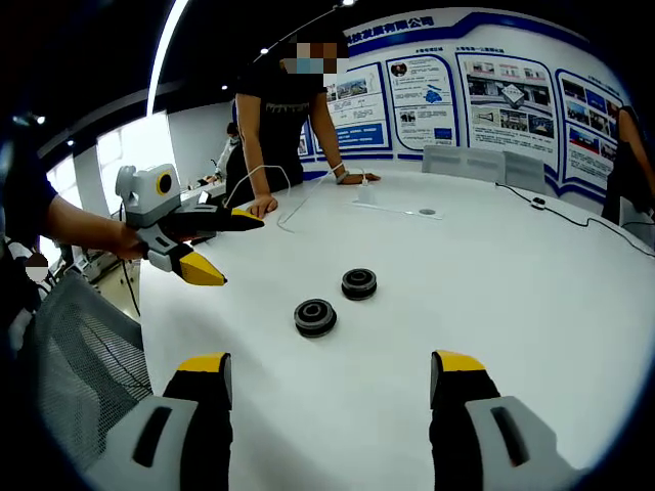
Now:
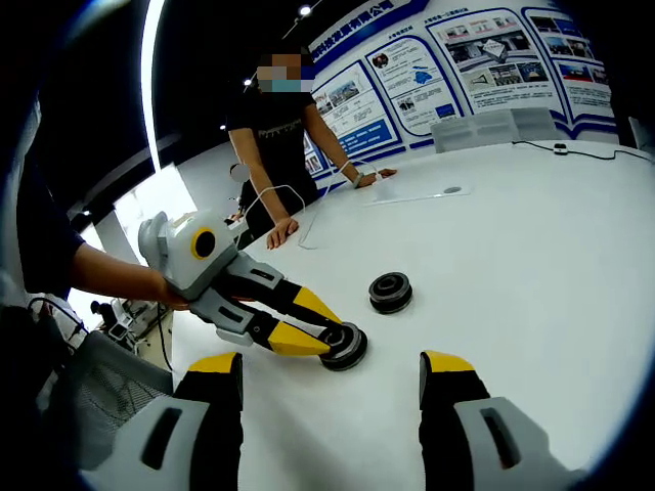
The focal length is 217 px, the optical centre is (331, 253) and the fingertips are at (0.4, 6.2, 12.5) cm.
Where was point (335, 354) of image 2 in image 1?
[308, 322]
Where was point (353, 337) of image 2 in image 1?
[327, 312]
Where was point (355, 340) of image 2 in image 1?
[328, 316]
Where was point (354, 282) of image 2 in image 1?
[327, 269]
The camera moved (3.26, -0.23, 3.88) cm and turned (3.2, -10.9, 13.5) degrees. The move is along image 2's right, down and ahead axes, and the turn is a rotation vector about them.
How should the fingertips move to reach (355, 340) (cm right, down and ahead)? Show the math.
Same point in image 1: (328, 316)
Lens distortion: small
With the camera's turn undone = (328, 316) rotated by (-3.2, 10.9, -13.5) degrees = (387, 325)
Disparity in x = 387 - 355 = 32 px
Pixels from centre = 387 - 331 = 56 px
Depth = (focal length * move right - pixels from centre * move ahead) / disparity = (217 * 3.26 - 56 * 3.88) / 32 = (707.42 - 217.28) / 32 = 490.14 / 32 = 15.3 cm
Right of the camera ≈ 1.8 cm
Down from the camera ≈ 6.5 cm
From the fingertips = (right, down, depth) - fingertips = (1.8, 6.5, 15.3) - (0.4, 6.2, 12.5) = (1.4, 0.3, 2.8) cm
Between the fingers? no
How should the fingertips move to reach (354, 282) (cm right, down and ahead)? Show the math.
Same point in image 1: (327, 269)
Lens distortion: small
With the camera's turn undone = (327, 269) rotated by (-3.2, 10.9, -13.5) degrees = (374, 277)
Disparity in x = 374 - 354 = 20 px
Pixels from centre = 374 - 331 = 43 px
Depth = (focal length * move right - pixels from centre * move ahead) / disparity = (217 * 3.26 - 43 * 3.88) / 20 = (707.42 - 166.84) / 20 = 540.58 / 20 = 27.0 cm
Right of the camera = (x - centre x) * depth / focal length = (354 - 331) * 27.0 / 217 = 2.9 cm
Down from the camera = (y - centre y) * depth / focal length = (282 - 253) * 27.0 / 217 = 3.6 cm
From the fingertips = (right, down, depth) - fingertips = (2.9, 3.6, 27.0) - (0.4, 6.2, 12.5) = (2.5, -2.6, 14.5) cm
Between the fingers? no
